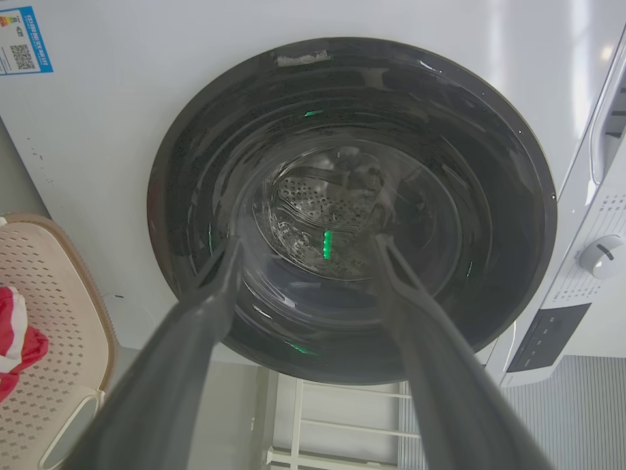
Please report the distance between the lens and pixel 70,68. Measure in m. Number only.
Answer:
0.361
Please report the distance between the lens and pixel 49,226. Measure in m. Number only.
Answer:
0.369
Please report the distance between the lens and pixel 368,371. Measure in m. Number only.
Answer:
0.503
Please report the distance between the lens and pixel 63,66. Measure in m. Number only.
Answer:
0.362
Please report the distance between the lens and pixel 117,228. Measure in m. Number only.
Answer:
0.488
Please report the distance between the lens and pixel 282,286. Measure in m. Number only.
Answer:
0.520
How far is pixel 422,269 located from pixel 70,68, in m? Number only.
Answer:
0.519
